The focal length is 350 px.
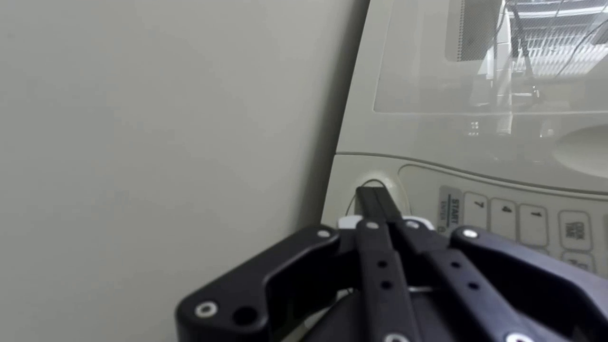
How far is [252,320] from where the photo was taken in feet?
0.284

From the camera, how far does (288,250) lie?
10.9 centimetres

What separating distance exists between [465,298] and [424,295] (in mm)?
13

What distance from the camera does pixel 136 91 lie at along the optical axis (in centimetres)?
10.6

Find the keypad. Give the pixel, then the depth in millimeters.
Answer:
[503, 213], 174 millimeters

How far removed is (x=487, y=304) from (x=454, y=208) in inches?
4.24

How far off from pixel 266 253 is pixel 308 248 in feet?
0.043

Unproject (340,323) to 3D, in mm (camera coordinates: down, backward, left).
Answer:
(36, -84, -8)

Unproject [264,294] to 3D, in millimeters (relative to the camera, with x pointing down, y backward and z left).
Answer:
(32, -92, 11)

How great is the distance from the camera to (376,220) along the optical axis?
0.425ft

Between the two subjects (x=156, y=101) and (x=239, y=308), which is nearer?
(x=239, y=308)

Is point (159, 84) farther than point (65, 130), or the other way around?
point (159, 84)

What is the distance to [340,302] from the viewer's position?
0.302ft

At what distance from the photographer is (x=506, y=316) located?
0.245ft

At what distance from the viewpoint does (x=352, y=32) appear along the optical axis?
27.6 centimetres

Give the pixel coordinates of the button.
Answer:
(374, 184)

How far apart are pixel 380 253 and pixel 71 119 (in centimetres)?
9.1

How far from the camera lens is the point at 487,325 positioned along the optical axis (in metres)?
0.073

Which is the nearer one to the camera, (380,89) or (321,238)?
(321,238)
